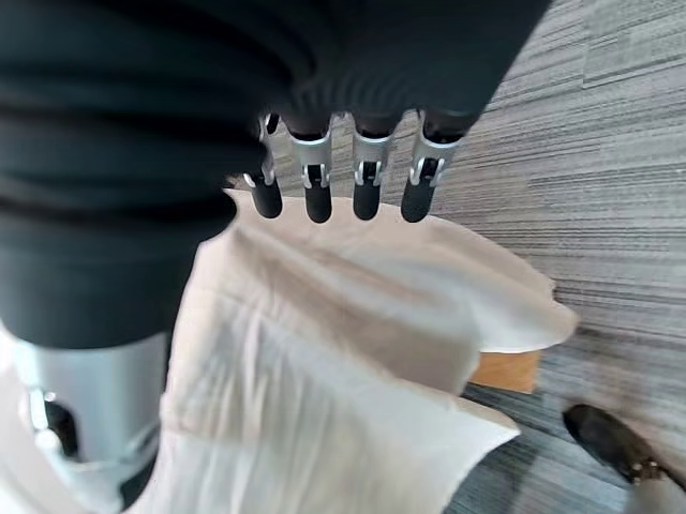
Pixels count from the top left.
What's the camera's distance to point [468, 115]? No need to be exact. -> Roughly 9 centimeters from the viewpoint.
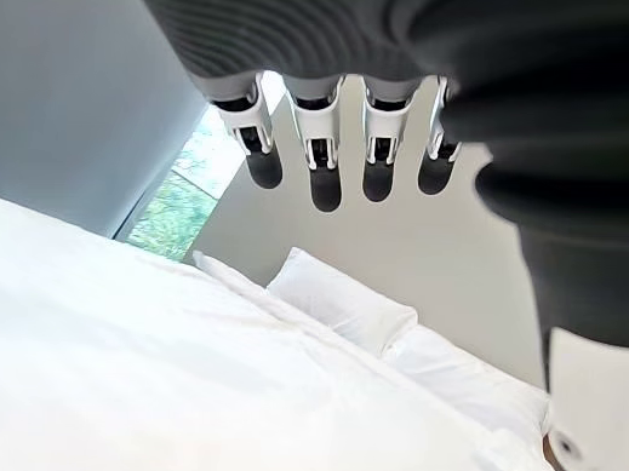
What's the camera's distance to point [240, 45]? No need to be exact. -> Roughly 8 centimeters from the viewpoint.
